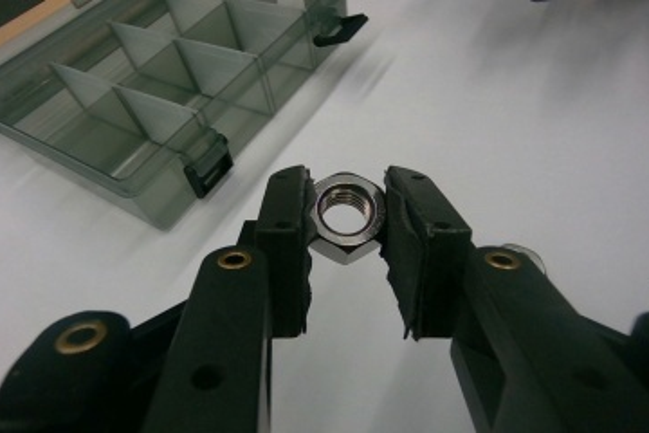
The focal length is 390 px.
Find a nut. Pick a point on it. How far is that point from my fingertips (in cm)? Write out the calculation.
Where the fingertips would meet: at (355, 223), depth ≈ 11.2 cm
Nut: at (343, 190), depth ≈ 11.2 cm
Ahead = object depth − fingertip depth = 11.2 − 11.2 = 0.0 cm
Right of the fingertips ≈ -0.3 cm
Down from the fingertips ≈ -0.9 cm
Total distance = √(ahead² + right² + down²) = √(0.0² + (-0.3)² + (-0.9)²) = 0.9 cm
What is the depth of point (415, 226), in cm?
8.7
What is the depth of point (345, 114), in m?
0.23
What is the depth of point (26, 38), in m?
0.35
